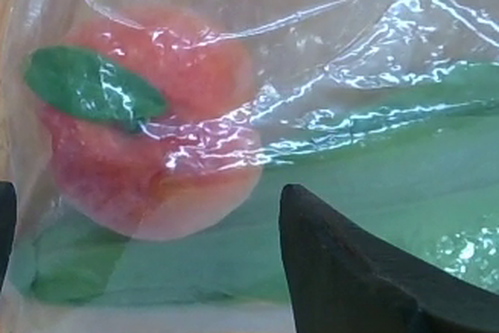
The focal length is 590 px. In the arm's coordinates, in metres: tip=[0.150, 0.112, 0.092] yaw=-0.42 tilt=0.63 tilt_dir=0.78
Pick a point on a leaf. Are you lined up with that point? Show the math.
Leaf: pixel (85, 85)
Spot straight below the gripper: (134, 178)
Offset right in the picture: about -0.011 m
Offset up in the picture: about 0.025 m
Picture right, in the arm's axes = (cos(yaw), sin(yaw)) = (cos(-0.42), sin(-0.42)) = (0.913, -0.408)
Picture up, in the arm's axes = (-sin(yaw), cos(yaw)) = (0.408, 0.913)
Move = offset right * picture right + offset up * picture up = -0.011 * (0.913, -0.408) + 0.025 * (0.408, 0.913) = (0.000, 0.027) m
New position = tip + move = (0.150, 0.112) + (0.000, 0.027) = (0.150, 0.139) m
Distance to move = sqrt(0.000^2 + 0.027^2) = 0.027 m
Lined up (within 0.02 m)? 0.027 >= 0.02, so no
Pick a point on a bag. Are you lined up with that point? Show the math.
Bag: pixel (420, 29)
Spot straight below the gripper: (134, 178)
Offset right in the picture: about 0.083 m
Offset up in the picture: about 0.038 m
Picture right, in the arm's axes = (cos(yaw), sin(yaw)) = (cos(-0.42), sin(-0.42)) = (0.913, -0.408)
Picture up, in the arm's axes = (-sin(yaw), cos(yaw)) = (0.408, 0.913)
Move = offset right * picture right + offset up * picture up = 0.083 * (0.913, -0.408) + 0.038 * (0.408, 0.913) = (0.091, 0.001) m
New position = tip + move = (0.150, 0.112) + (0.091, 0.001) = (0.241, 0.113) m
Distance to move = sqrt(0.091^2 + 0.001^2) = 0.091 m
Lined up (within 0.02 m)? 0.091 >= 0.02, so no
